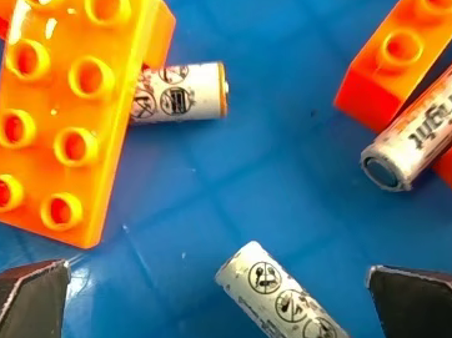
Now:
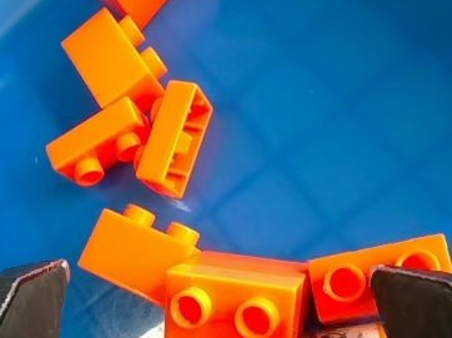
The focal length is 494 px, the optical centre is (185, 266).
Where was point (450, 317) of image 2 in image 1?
on the gripper
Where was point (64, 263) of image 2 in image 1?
on the gripper
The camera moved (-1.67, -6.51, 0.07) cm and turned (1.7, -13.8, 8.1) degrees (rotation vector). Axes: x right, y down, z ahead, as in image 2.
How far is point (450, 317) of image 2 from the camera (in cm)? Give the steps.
In image 1: it moves with the camera, so can't triangulate
Depth by eye ≈ 7.6 cm
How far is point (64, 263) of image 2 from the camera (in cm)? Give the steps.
In image 1: it moves with the camera, so can't triangulate
Depth by eye ≈ 10.6 cm
